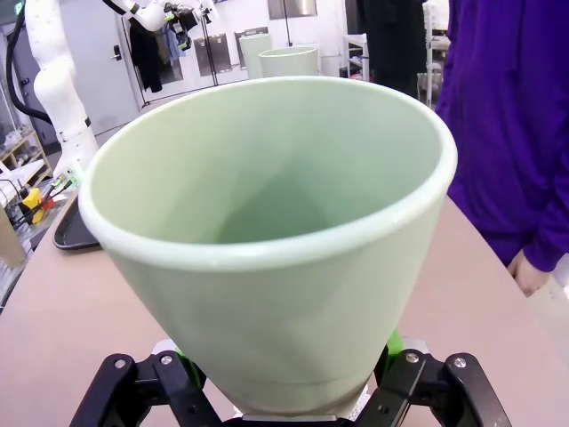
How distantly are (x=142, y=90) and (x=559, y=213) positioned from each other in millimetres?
4272

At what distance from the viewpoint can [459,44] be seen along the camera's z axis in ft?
1.413

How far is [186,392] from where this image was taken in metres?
0.081

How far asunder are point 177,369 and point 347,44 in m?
4.291

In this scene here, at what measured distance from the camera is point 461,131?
50.3 centimetres

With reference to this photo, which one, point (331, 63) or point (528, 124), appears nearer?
point (528, 124)

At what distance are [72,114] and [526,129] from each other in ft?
3.382

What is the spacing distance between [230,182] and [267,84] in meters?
0.038

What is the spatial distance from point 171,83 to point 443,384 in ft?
14.101

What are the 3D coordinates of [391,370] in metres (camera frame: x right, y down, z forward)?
(0.033, 0.046, 0.089)

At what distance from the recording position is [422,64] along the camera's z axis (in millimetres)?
2084

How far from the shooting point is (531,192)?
40.5 centimetres

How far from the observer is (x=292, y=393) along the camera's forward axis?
79 millimetres

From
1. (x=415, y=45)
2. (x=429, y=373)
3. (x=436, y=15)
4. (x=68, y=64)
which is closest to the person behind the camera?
(x=429, y=373)

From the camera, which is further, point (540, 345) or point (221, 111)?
point (540, 345)

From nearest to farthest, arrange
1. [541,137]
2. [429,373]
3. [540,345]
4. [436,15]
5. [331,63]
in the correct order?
[429,373] < [540,345] < [541,137] < [436,15] < [331,63]

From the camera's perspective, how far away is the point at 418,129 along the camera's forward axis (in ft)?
0.254

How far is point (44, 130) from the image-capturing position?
3778mm

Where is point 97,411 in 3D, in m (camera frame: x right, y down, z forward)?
(-0.052, 0.052, 0.068)

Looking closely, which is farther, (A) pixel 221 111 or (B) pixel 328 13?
(B) pixel 328 13

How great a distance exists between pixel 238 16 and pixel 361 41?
1565 mm

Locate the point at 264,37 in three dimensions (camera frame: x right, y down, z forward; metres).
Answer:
(-0.057, -0.480, 0.750)

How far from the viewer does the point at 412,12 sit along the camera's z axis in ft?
5.759
